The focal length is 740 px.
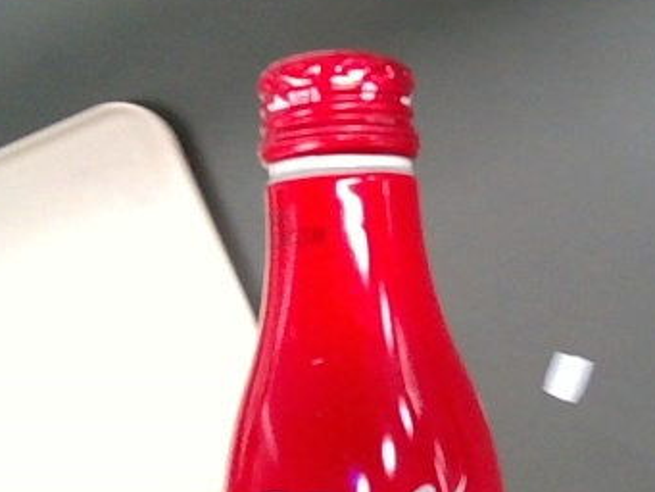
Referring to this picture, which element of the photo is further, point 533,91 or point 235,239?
point 235,239

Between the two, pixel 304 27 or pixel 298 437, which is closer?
pixel 298 437

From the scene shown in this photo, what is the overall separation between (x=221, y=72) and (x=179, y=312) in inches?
6.06

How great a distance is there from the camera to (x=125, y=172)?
1.597ft

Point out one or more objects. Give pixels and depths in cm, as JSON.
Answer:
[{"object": "bottle", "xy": [354, 466], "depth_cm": 11.1}]

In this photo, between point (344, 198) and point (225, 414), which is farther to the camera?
point (225, 414)

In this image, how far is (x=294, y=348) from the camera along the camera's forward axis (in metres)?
0.120

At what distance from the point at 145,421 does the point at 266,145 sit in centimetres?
41.5

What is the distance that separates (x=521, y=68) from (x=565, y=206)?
0.087 meters

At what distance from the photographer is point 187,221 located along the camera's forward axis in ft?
1.585

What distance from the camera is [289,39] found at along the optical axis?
46.0 cm

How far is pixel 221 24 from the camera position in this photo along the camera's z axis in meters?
0.466

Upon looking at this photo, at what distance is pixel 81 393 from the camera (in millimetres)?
512

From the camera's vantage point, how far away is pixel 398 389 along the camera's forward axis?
0.115m

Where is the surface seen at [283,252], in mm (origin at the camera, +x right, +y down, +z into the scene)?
(-7, 1, 125)

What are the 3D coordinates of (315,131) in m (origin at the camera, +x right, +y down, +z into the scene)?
(-0.002, -0.018, 0.123)

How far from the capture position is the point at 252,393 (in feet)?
0.407

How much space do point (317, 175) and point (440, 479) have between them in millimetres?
52
